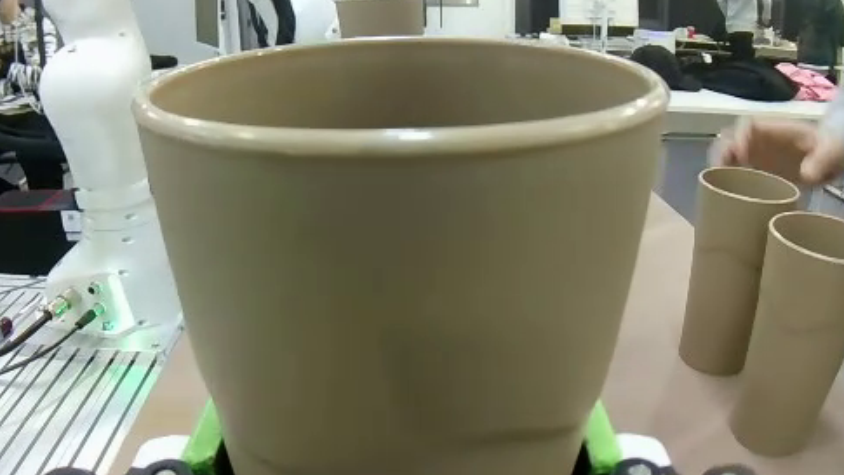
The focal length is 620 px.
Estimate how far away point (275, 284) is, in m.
0.069
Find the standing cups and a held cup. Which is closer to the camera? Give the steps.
Standing cups: at (803, 324), depth ≈ 31.4 cm
Held cup: at (402, 291), depth ≈ 6.7 cm
Comparison: 6.7 < 31.4
Answer: held cup
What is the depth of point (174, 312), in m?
0.843
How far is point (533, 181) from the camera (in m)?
0.063
